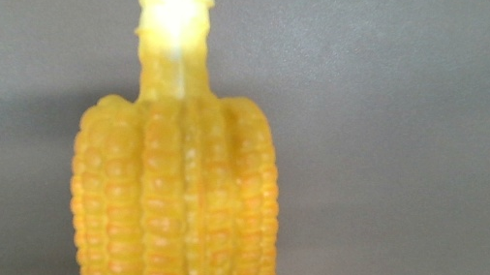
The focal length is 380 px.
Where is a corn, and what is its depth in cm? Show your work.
Pixel: (174, 180)
Endpoints: (73, 175), (276, 175)
Apparent size = 276 - 73 = 203 px
True size ~ 5.4 cm
Depth = focal length * true size / apparent size = 380 * 5.4 / 203 = 10.1 cm
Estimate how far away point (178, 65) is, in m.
0.101
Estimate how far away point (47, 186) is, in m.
0.240
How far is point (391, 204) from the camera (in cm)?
23.7
